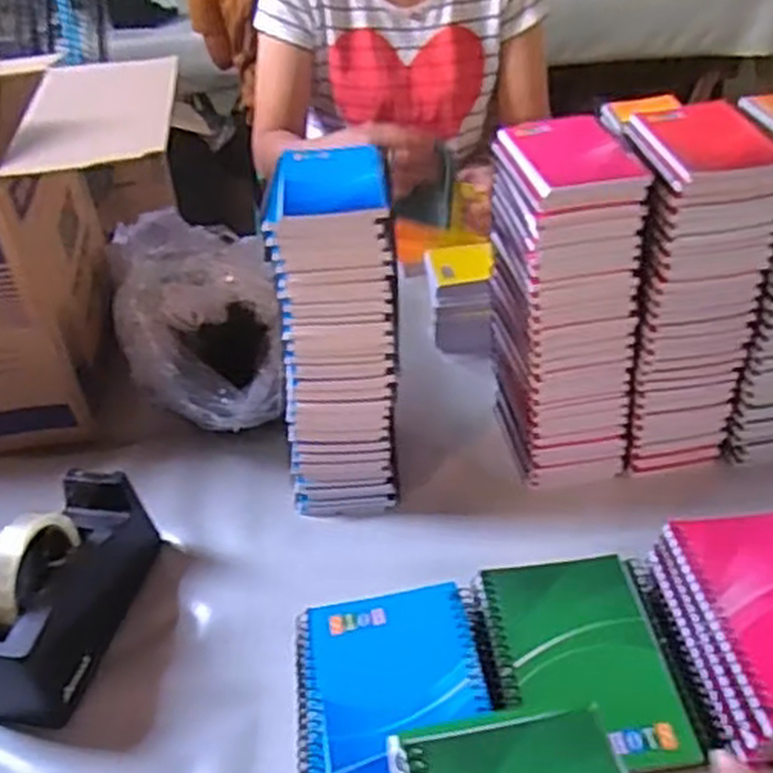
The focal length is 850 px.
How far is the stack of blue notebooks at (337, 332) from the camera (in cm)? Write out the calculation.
Edges: (321, 150), (353, 515)
Real size ≈ 31.8 cm
Size in pixels = √((353 − 321)² + (515 − 150)²) = 366 px
Distance = focal length × real size ÷ size in pixels = 850 × 31.8 ÷ 366 = 73.9 cm
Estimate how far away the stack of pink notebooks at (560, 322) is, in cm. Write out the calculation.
Edges: (574, 116), (563, 485)
Real size ≈ 32.2 cm
Size in pixels = √((574 − 563)² + (485 − 116)²) = 369 px
Distance = focal length × real size ÷ size in pixels = 850 × 32.2 ÷ 369 = 74.2 cm
